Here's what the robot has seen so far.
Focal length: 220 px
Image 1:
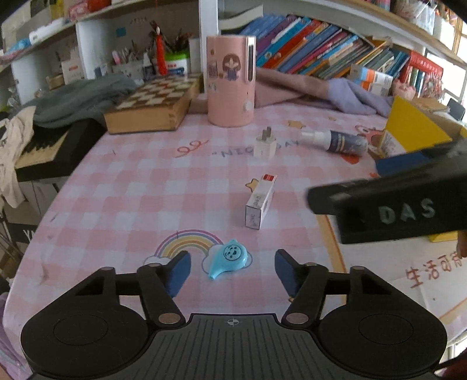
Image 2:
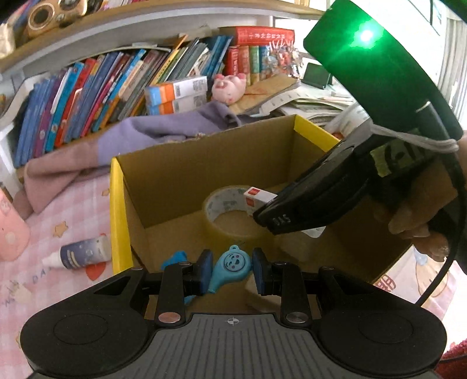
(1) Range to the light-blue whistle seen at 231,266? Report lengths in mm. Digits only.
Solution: 135
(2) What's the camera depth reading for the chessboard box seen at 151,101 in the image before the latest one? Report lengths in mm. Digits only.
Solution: 349
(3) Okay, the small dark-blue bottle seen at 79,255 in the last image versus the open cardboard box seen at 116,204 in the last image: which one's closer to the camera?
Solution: open cardboard box
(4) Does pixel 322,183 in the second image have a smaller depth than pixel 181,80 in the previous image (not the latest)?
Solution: yes
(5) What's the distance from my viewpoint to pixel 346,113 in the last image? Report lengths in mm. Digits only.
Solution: 391
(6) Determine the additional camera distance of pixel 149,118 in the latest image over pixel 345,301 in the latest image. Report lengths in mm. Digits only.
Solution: 354
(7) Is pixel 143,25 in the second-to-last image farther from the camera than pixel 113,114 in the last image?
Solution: yes
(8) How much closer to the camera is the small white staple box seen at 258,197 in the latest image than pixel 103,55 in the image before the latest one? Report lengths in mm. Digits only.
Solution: 334
